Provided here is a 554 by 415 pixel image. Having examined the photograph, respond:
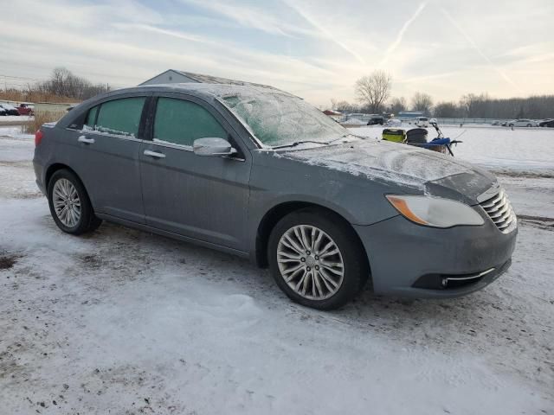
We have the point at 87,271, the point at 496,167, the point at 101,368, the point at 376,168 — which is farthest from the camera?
the point at 496,167

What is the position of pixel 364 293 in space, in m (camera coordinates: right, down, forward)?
(0.69, 0.67, 3.38)

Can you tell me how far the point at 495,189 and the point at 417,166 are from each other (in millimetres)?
600

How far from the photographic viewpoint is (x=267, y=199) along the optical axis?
3.12 meters

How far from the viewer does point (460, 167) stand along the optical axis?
335 centimetres

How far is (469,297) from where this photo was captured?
333 cm

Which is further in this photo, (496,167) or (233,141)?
(496,167)

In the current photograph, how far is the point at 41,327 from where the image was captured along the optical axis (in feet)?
8.98

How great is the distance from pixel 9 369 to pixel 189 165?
185 cm

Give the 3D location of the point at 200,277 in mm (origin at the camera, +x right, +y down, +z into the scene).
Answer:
(-629, 580, 3561)

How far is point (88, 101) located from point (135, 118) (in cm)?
84

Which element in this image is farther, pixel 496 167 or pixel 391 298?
pixel 496 167

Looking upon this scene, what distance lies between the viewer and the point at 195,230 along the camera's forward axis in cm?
359

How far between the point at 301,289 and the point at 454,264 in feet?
3.41

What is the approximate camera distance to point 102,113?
14.2 feet

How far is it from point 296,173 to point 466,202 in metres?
1.11

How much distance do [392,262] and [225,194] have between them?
1.36 m

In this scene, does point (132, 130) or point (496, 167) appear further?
point (496, 167)

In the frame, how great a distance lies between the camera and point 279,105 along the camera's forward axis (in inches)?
156

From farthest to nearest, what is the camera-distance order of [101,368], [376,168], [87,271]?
[87,271], [376,168], [101,368]

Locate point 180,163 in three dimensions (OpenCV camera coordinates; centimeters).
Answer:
(-80, -36, 357)

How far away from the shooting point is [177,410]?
205cm

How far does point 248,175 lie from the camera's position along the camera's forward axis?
3217mm
